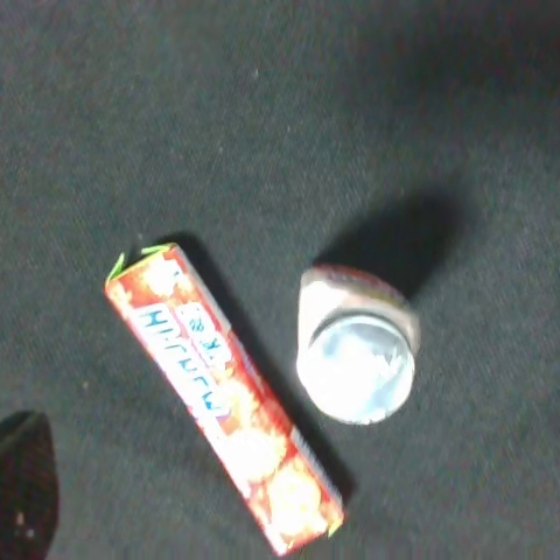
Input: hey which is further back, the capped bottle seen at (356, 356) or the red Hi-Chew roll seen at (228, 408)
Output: Probably the red Hi-Chew roll.
